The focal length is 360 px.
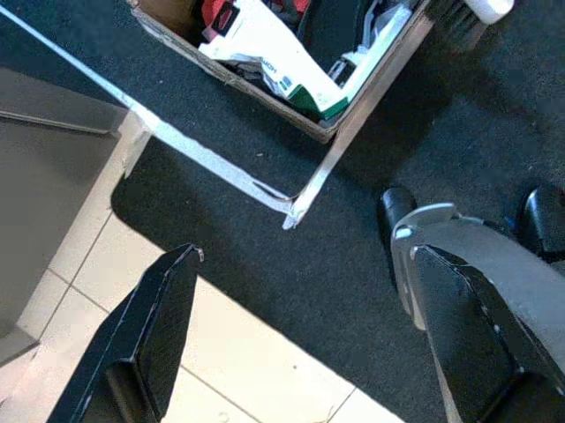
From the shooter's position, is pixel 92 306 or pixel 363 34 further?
pixel 92 306

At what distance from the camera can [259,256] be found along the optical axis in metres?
0.654

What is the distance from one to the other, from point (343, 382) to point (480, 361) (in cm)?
66.5

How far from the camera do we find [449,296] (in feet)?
0.300

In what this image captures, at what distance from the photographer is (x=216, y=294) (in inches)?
26.52

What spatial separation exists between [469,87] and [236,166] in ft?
1.328

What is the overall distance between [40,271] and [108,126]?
335 millimetres

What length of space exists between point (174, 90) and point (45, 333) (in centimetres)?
56.9

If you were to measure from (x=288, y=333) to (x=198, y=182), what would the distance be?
12.76 inches

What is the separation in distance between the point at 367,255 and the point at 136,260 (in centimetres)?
42.2

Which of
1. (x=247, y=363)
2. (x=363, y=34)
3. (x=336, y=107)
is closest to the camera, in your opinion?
(x=336, y=107)

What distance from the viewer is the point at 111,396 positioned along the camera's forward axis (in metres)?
0.065

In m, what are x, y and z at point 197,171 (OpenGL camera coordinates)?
(-0.159, 0.070, -0.652)

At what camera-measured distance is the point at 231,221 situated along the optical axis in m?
0.651

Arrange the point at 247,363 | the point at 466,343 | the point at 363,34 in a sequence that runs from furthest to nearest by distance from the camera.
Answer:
the point at 247,363, the point at 363,34, the point at 466,343

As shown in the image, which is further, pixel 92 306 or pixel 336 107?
pixel 92 306

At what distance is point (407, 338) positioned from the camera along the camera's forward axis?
640 millimetres

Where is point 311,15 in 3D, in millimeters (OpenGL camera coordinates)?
(39, 293, -540)

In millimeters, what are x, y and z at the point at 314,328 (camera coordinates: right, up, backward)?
(55, -218, -661)

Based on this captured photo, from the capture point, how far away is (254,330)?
66.6 cm

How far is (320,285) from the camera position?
64.5cm

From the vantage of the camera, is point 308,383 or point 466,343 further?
point 308,383

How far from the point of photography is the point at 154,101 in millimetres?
648
